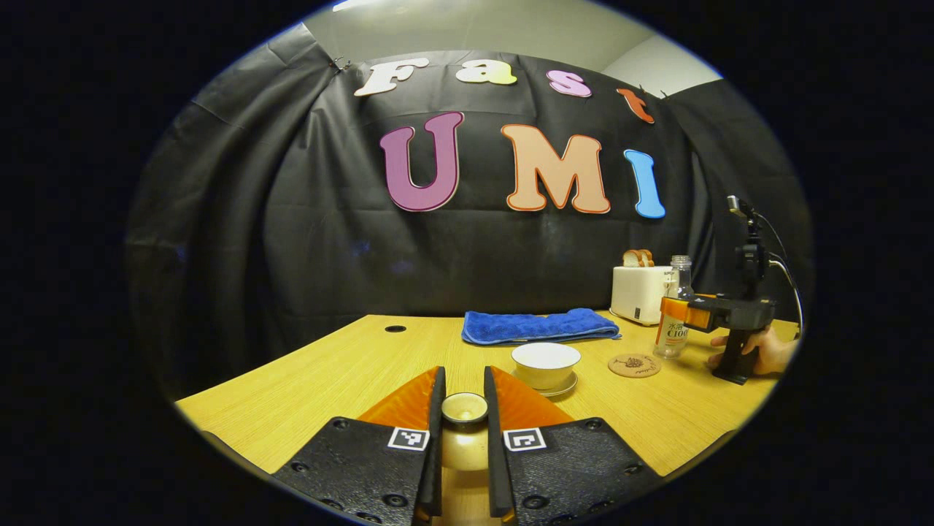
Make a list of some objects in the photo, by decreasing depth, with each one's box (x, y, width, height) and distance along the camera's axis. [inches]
1. colorful letter: [624, 149, 41, 69], 23.6 in
2. colorful letter: [379, 112, 85, 100], 23.6 in
3. colorful letter: [501, 125, 109, 88], 22.5 in
4. white toaster: [610, 266, 64, 59], 18.8 in
5. blue towel: [462, 308, 159, 37], 17.2 in
6. round cork coaster: [608, 354, 52, 24], 10.5 in
7. white bowl: [512, 342, 70, 47], 9.1 in

